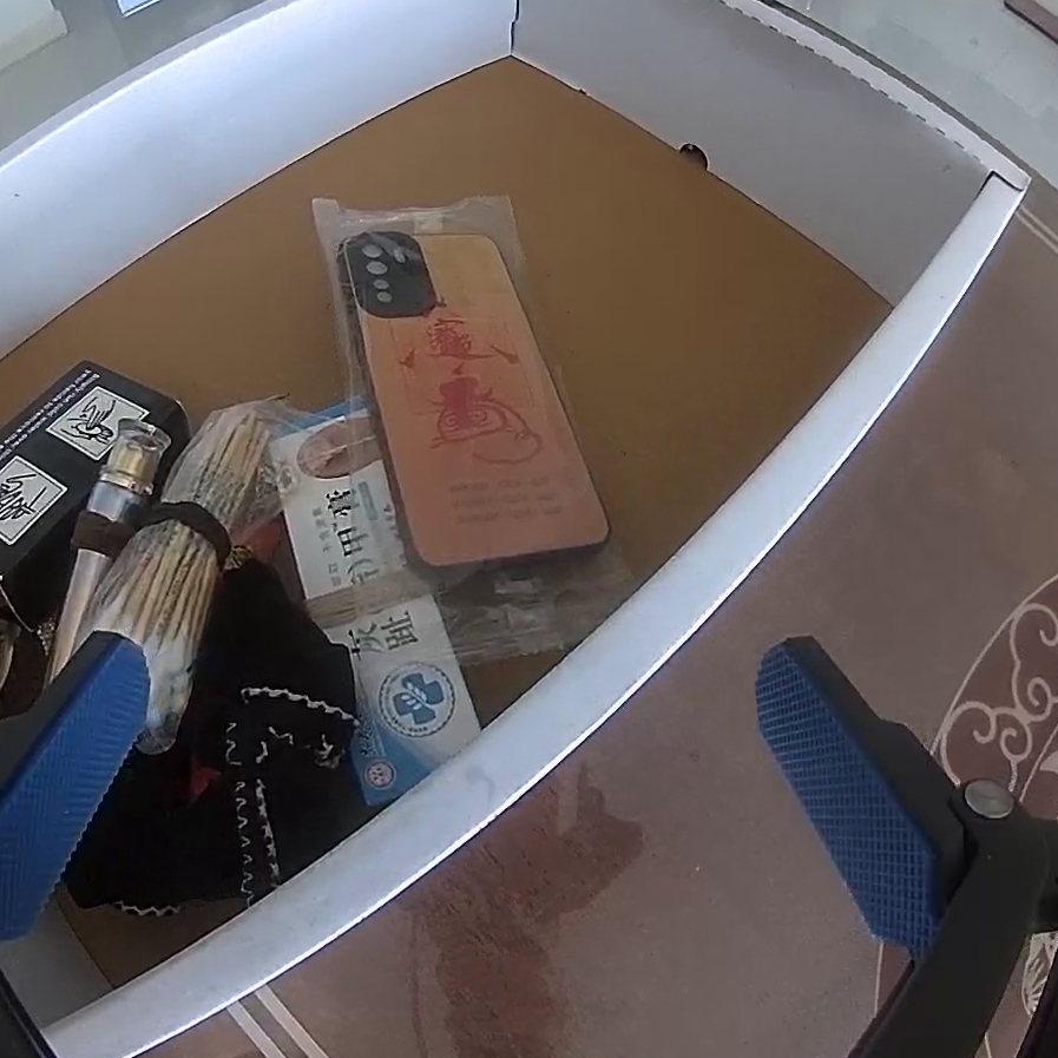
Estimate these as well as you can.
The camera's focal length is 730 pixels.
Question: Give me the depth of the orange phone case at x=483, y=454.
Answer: Roughly 23.5 centimeters.

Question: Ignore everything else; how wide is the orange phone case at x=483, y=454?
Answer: Around 6.3 centimeters, I'd say.

